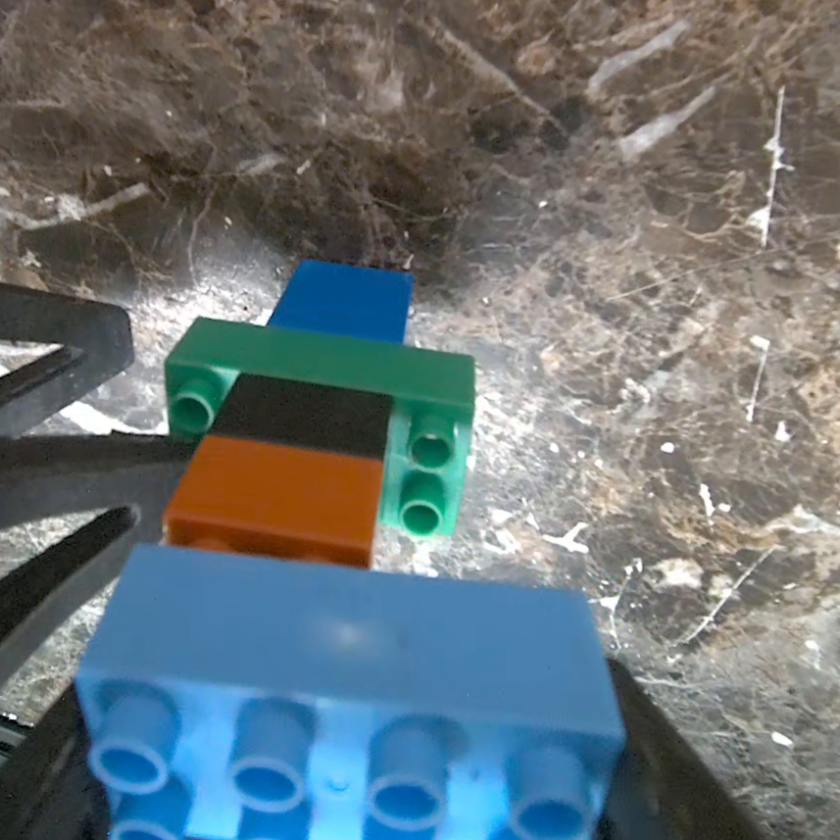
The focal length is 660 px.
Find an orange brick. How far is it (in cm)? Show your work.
Location: (268, 502)
Edge pixels: (178, 487), (376, 513)
Size in the image = √((376 - 178)² + (513 - 487)²) = 200 px
True size ≈ 3.1 cm
Distance from the camera = focal length · true size / size in the image = 660 · 3.1 / 200 = 10.2 cm
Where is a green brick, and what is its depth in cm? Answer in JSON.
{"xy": [222, 350], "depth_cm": 13.6}
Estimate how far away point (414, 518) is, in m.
0.138
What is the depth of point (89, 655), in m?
0.079
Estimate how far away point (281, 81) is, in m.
0.167
